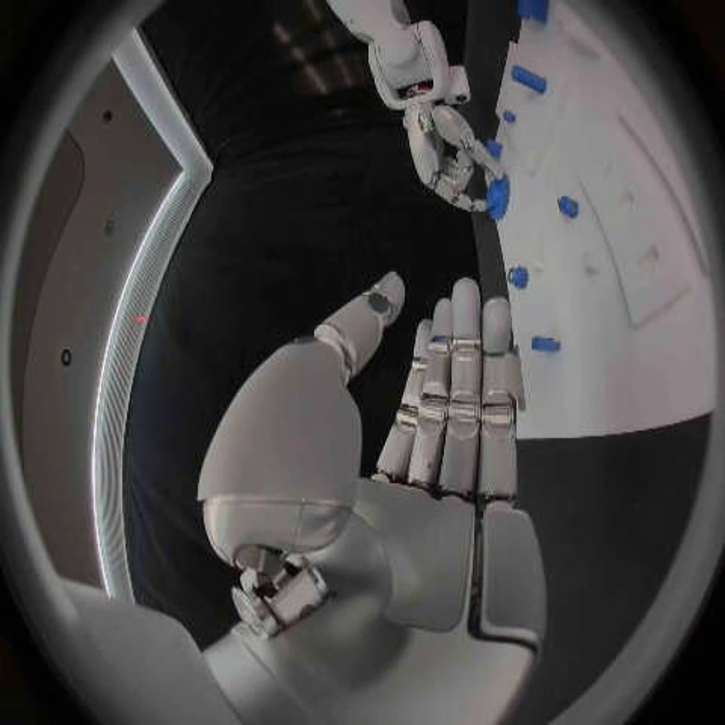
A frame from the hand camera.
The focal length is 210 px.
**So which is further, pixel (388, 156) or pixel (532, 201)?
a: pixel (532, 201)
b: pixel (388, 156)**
b

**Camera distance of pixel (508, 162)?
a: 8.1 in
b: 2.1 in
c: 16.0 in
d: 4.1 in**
a

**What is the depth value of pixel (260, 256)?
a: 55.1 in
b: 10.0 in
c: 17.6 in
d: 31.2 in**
d

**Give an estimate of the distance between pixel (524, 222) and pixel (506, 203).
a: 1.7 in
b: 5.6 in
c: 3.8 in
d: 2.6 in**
d

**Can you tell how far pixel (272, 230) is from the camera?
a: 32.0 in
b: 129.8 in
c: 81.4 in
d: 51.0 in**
a

